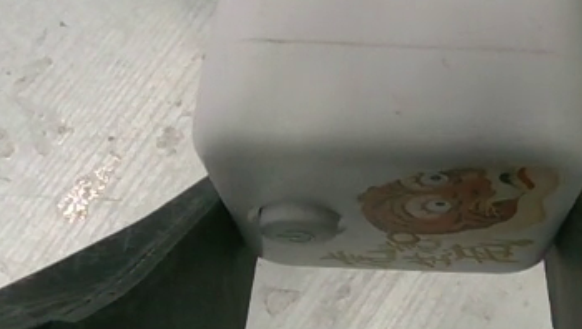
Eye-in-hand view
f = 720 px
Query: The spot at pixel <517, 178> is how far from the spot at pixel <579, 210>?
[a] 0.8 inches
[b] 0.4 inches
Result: [a] 0.8 inches
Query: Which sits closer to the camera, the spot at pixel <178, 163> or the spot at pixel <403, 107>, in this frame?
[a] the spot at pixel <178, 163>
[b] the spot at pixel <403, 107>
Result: [b] the spot at pixel <403, 107>
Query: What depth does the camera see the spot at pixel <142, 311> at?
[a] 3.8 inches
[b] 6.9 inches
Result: [a] 3.8 inches
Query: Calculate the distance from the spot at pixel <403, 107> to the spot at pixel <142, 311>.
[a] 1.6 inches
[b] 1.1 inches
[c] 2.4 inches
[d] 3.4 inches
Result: [a] 1.6 inches
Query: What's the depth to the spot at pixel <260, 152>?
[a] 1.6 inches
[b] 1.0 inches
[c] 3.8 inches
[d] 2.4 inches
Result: [c] 3.8 inches
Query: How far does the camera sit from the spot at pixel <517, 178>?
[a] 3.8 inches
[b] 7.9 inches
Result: [a] 3.8 inches
